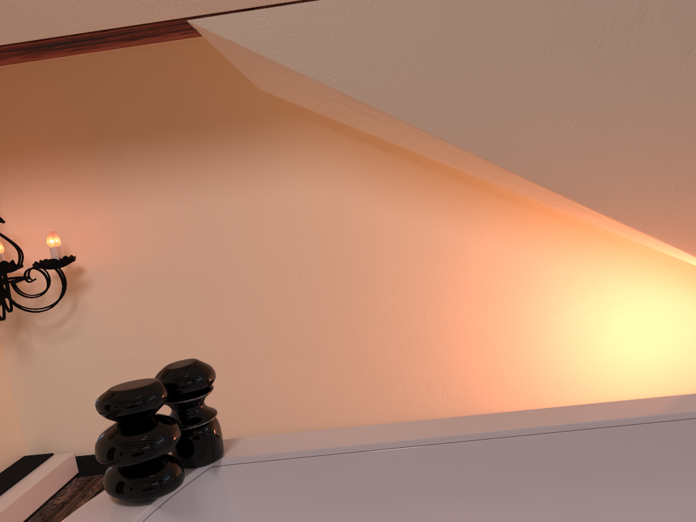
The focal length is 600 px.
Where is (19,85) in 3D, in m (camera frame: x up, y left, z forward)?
(0.88, 1.45, 2.66)

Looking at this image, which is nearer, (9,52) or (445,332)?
(9,52)

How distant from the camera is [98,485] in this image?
9.17 feet

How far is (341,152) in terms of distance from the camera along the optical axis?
2.63 meters

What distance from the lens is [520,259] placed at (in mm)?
2646

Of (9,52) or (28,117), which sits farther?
(28,117)

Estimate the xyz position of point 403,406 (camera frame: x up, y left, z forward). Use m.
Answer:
(-0.57, -0.26, 2.80)

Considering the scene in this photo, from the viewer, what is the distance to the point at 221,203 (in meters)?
2.68

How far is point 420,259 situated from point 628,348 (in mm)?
1012

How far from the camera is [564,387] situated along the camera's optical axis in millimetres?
2738

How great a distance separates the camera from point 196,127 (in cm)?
264

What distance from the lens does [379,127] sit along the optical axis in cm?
177

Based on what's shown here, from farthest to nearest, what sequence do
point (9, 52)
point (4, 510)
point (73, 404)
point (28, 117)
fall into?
point (73, 404), point (28, 117), point (4, 510), point (9, 52)

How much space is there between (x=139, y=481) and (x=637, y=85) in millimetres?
1381

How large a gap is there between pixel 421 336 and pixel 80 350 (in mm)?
1591

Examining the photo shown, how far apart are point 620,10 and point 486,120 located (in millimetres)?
359

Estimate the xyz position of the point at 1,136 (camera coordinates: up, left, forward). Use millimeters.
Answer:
(665, 1547, 2691)

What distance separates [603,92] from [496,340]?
1.46 metres

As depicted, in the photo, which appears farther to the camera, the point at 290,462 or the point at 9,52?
the point at 9,52

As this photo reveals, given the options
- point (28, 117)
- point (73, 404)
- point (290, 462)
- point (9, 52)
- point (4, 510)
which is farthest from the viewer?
point (73, 404)

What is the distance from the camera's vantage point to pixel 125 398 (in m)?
1.03

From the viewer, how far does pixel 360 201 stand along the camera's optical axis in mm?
2646

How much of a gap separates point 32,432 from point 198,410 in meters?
2.18
